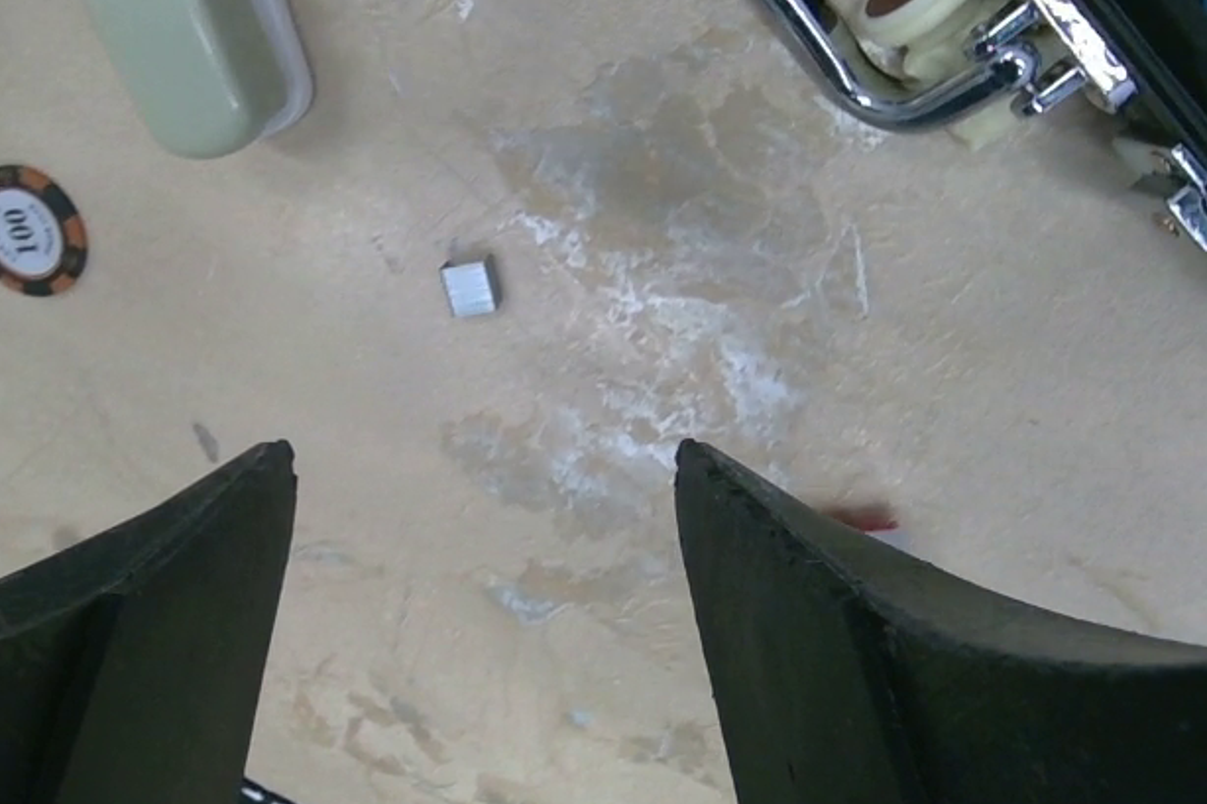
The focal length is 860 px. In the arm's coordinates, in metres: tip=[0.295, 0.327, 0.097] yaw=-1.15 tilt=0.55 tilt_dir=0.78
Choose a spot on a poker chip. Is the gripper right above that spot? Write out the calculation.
Poker chip: pixel (28, 238)
Going straight down, the gripper lands at: (550, 357)
Offset right in the image ≈ -0.155 m
Offset up in the image ≈ 0.028 m
Image right, in the arm's axes = (cos(yaw), sin(yaw)) = (cos(-1.15), sin(-1.15)) = (0.408, -0.913)
Image up, in the arm's axes = (-sin(yaw), cos(yaw)) = (0.913, 0.408)
Move = offset right × image right + offset up × image up = -0.155 × (0.408, -0.913) + 0.028 × (0.913, 0.408) = (-0.038, 0.153) m
Target = tip + move = (0.295, 0.327) + (-0.038, 0.153) = (0.257, 0.480) m
Length of the move = √((-0.038)² + 0.153²) = 0.158 m
Lined up (within 0.02 m)? 0.158 ≥ 0.02, so no
